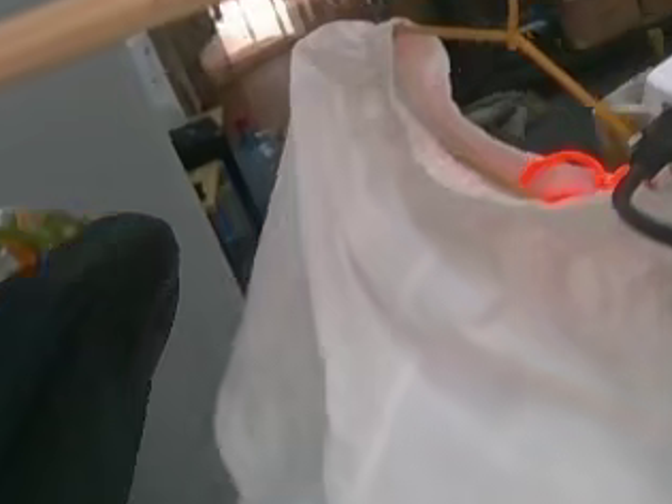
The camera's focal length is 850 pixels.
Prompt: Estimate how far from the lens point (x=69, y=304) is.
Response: 78 millimeters

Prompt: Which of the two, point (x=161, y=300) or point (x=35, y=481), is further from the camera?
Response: point (x=161, y=300)

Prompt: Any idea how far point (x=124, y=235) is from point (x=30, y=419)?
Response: 30 millimeters

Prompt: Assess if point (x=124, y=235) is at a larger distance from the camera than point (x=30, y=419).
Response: yes

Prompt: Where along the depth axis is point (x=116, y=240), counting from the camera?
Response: 92 millimeters

